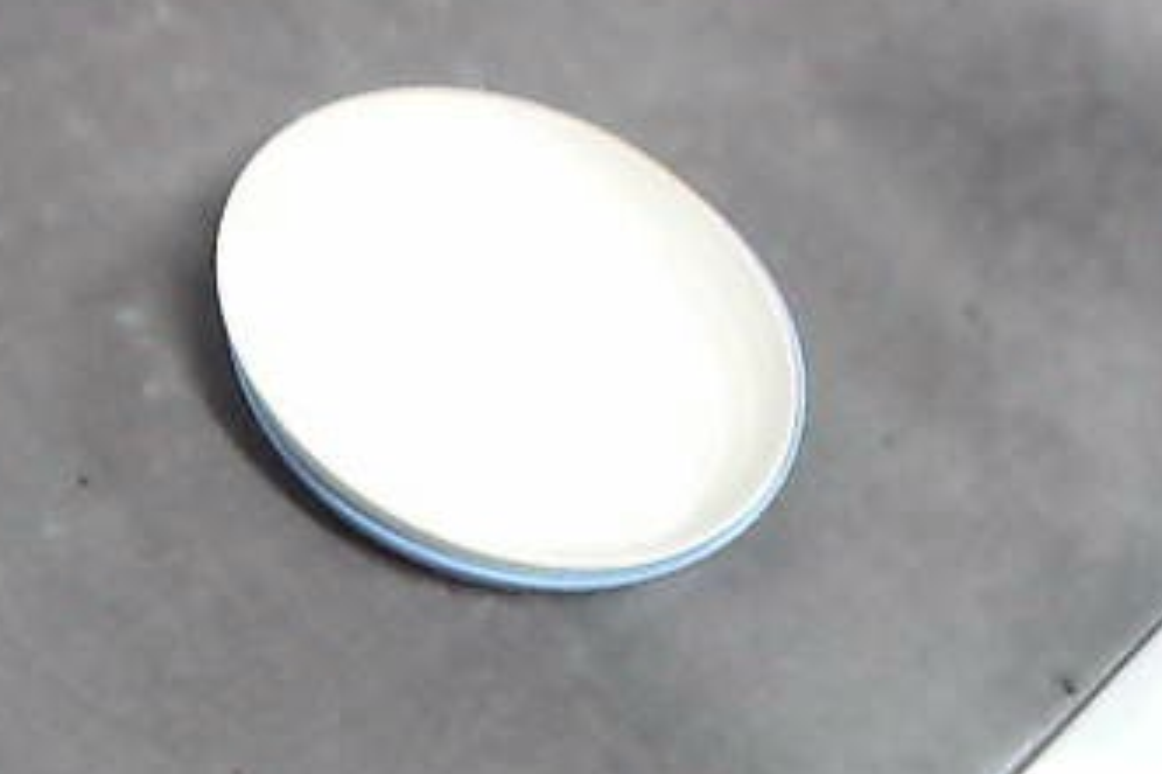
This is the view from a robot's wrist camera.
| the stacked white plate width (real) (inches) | 7.8 |
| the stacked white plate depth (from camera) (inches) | 21.8 |
